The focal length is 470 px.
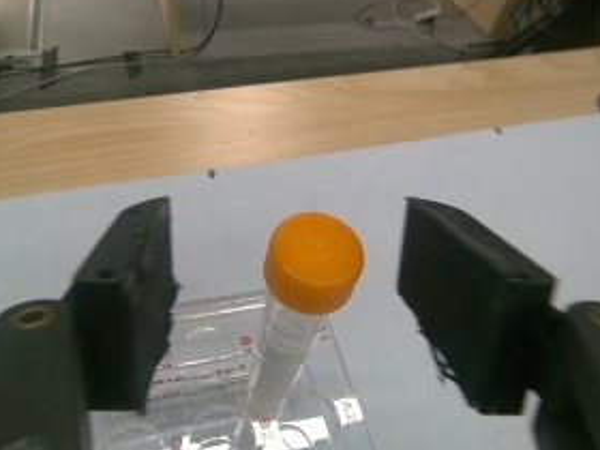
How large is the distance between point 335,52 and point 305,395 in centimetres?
161.2

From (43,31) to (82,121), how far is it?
4.859ft

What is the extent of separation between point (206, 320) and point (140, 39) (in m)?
1.60

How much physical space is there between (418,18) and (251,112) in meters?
1.71

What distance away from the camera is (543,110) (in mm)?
397

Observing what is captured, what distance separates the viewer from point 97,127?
31.0cm

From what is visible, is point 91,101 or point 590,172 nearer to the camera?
point 590,172

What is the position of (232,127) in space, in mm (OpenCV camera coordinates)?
(-49, -70, 330)

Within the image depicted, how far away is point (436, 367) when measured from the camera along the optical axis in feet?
0.72

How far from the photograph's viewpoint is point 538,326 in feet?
0.24

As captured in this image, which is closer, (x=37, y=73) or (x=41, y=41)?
(x=37, y=73)

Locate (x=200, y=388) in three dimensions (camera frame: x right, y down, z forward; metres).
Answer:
(-0.028, 0.047, 0.129)

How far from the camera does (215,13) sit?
1637mm

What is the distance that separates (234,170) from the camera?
0.28 m

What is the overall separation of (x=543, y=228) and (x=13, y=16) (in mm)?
1810

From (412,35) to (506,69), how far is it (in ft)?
4.76

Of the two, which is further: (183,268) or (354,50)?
(354,50)

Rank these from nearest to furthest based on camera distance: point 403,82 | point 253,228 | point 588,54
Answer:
point 253,228 → point 403,82 → point 588,54

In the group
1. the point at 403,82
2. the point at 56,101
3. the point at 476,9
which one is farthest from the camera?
the point at 476,9

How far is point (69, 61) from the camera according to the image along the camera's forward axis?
1391 millimetres

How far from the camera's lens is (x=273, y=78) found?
1472 millimetres

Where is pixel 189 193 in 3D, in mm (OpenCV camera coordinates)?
(-63, -18, 260)

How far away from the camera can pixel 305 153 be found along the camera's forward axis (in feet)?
1.07
